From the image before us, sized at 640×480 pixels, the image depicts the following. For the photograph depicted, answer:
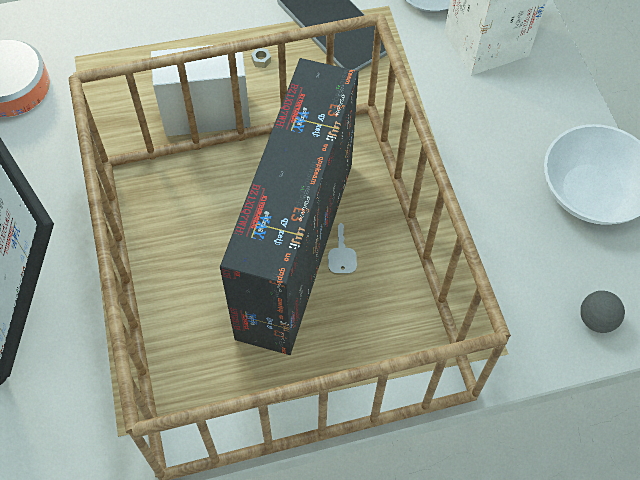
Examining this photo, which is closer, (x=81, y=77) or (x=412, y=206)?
(x=81, y=77)

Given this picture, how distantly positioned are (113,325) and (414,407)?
28.0cm

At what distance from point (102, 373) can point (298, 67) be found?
333 millimetres

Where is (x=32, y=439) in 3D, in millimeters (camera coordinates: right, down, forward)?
(-256, 177, 778)

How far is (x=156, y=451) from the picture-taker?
761mm

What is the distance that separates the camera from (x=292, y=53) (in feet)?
3.246

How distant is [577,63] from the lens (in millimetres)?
987

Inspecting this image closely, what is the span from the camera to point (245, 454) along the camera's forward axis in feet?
2.497

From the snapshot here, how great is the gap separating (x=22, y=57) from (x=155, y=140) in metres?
0.170

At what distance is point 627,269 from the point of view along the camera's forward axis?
0.864 metres

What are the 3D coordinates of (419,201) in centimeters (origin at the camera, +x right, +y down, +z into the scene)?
(10.2, -4.0, 89.8)

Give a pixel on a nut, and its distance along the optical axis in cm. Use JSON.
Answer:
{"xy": [261, 62], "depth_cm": 97.1}

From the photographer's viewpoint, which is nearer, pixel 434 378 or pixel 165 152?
pixel 434 378

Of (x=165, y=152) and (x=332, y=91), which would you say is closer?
(x=332, y=91)

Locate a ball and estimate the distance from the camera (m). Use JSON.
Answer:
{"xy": [602, 311], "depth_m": 0.801}

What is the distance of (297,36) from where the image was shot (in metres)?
0.810

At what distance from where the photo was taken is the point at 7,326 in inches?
29.64

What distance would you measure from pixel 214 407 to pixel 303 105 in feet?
0.907

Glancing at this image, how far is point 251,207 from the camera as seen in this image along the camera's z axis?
713 mm
